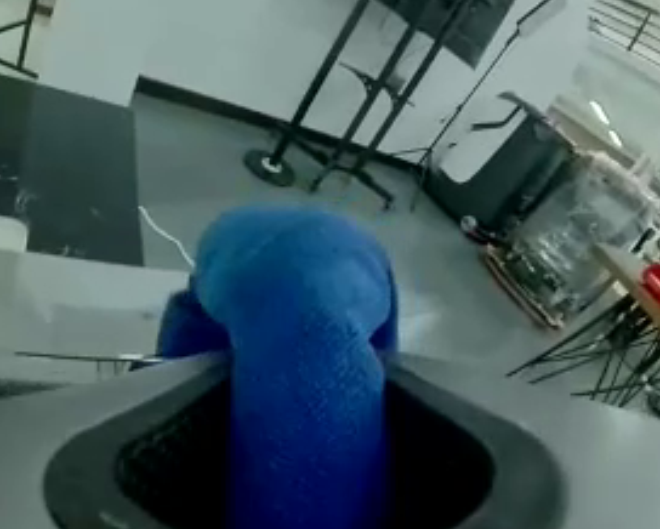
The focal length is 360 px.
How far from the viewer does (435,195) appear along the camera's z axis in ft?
9.39

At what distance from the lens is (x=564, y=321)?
223.1cm

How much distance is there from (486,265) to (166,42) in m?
2.40

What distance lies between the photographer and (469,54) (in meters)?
1.87

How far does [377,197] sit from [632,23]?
5414 mm

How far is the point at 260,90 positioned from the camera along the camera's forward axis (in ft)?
6.24

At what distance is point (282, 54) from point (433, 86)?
1.13 meters

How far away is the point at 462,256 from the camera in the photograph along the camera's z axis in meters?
2.36

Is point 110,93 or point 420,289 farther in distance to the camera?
point 420,289

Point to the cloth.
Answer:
(292,321)

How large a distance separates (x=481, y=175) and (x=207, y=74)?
2.05 m

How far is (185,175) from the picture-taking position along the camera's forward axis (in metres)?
1.46

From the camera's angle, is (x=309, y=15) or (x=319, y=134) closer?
(x=309, y=15)

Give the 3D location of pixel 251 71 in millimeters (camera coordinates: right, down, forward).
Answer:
(-428, -1035, 1769)

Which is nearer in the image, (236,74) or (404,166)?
(236,74)

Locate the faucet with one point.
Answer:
[8, 321]

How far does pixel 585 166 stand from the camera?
1.92 m

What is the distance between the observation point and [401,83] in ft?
6.10

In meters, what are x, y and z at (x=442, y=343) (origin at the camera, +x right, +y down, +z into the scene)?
(0.479, 0.345, 1.581)
